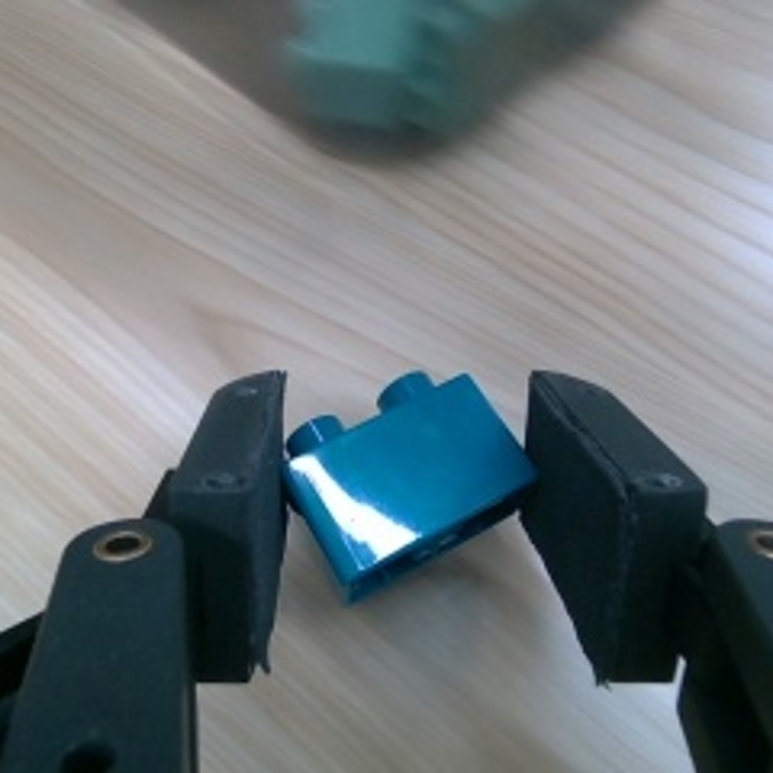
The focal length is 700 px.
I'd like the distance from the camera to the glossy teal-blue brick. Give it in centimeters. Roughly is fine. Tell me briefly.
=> I'd estimate 9 cm.
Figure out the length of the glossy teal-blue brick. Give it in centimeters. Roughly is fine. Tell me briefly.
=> My estimate is 3 cm.
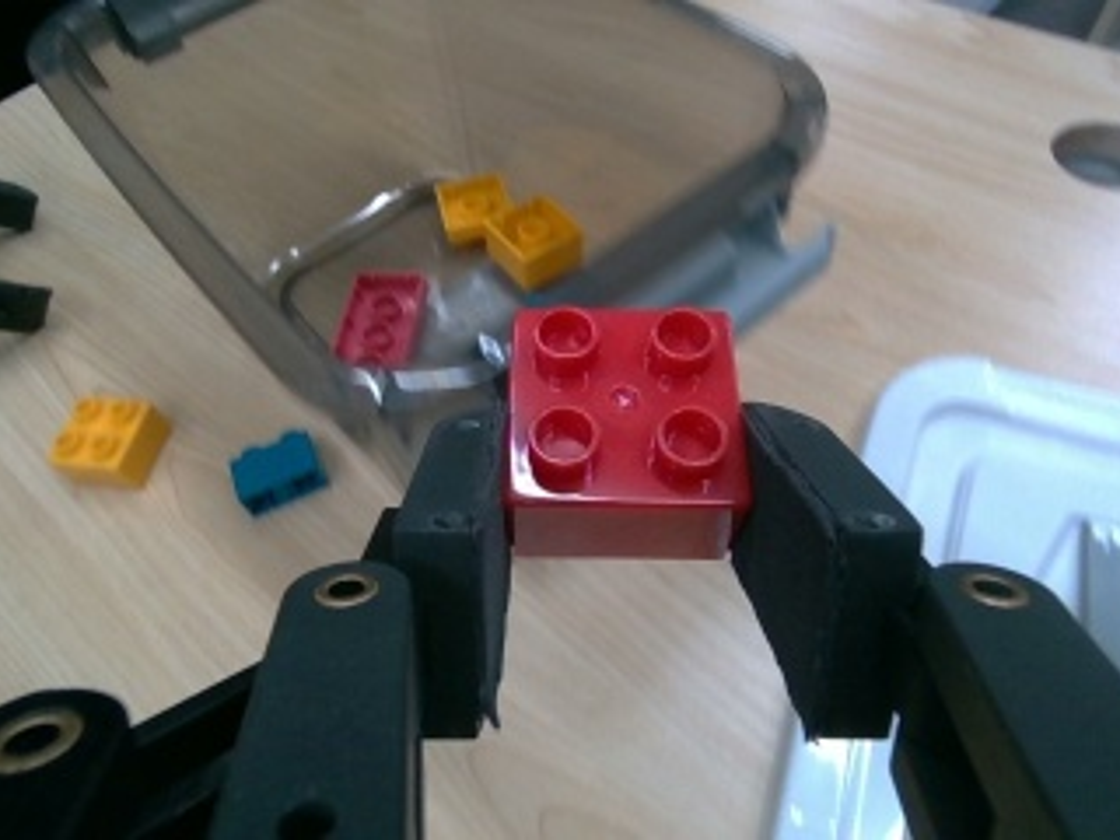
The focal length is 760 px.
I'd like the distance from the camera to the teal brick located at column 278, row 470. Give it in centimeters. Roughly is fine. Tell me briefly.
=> I'd estimate 28 cm.
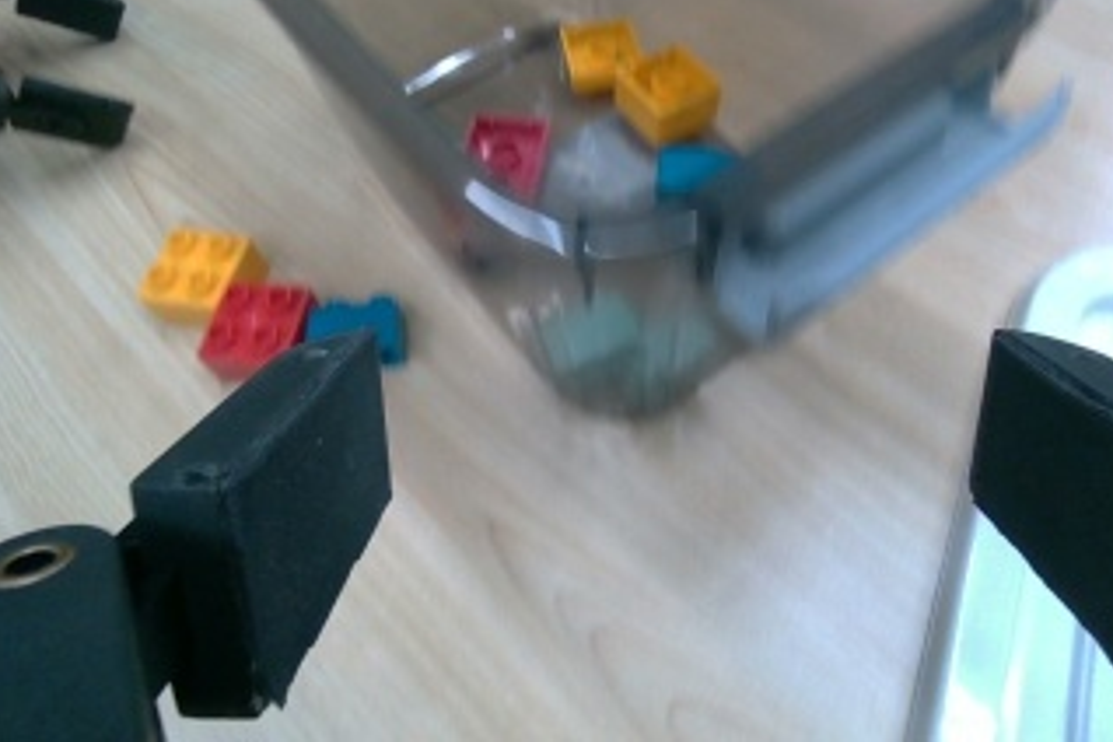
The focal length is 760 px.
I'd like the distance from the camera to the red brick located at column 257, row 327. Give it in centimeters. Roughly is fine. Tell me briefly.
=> I'd estimate 26 cm.
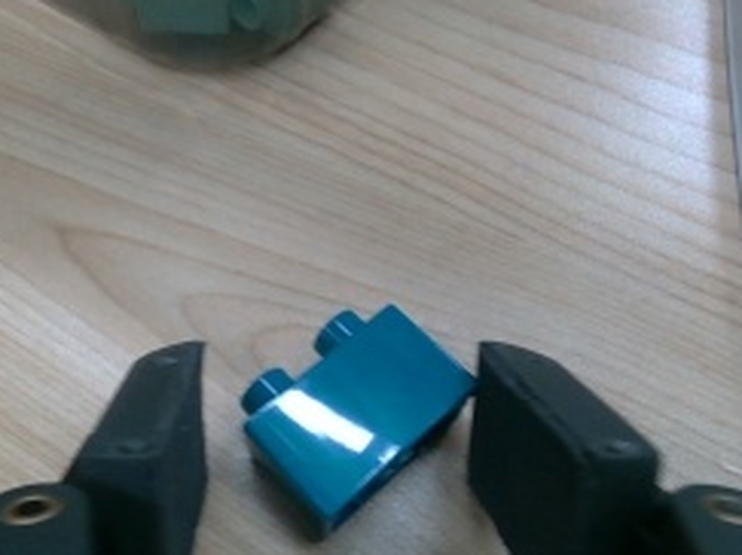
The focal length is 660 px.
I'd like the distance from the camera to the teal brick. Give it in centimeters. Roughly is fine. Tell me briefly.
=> I'd estimate 9 cm.
